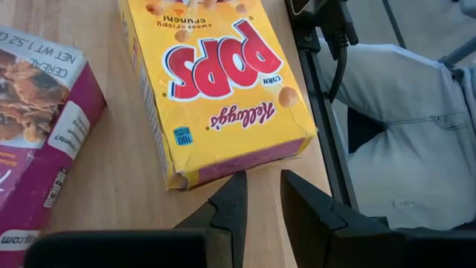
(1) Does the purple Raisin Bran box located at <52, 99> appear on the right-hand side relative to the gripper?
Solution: Nope
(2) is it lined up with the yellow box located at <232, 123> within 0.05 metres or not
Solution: Yep
